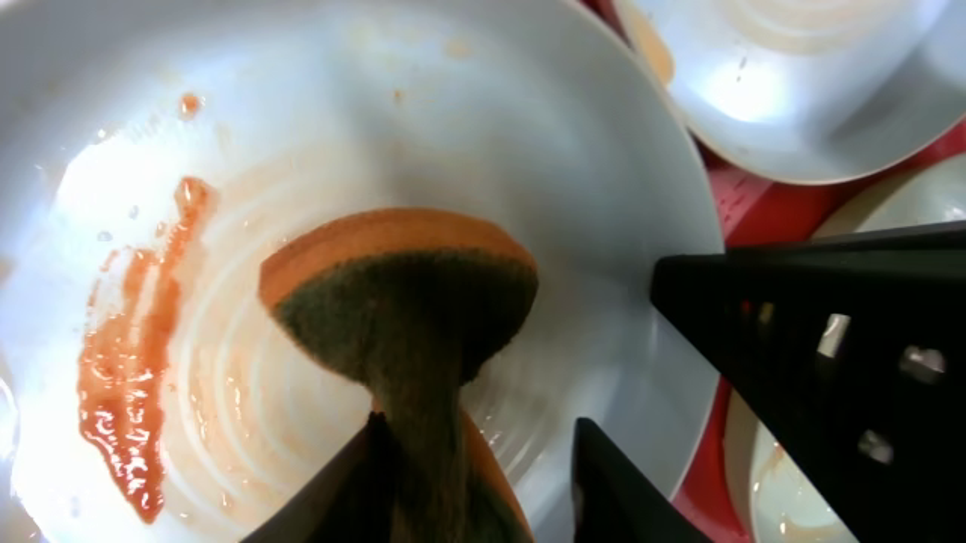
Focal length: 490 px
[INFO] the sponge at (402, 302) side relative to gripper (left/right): Left
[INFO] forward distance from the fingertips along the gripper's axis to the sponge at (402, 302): 17mm
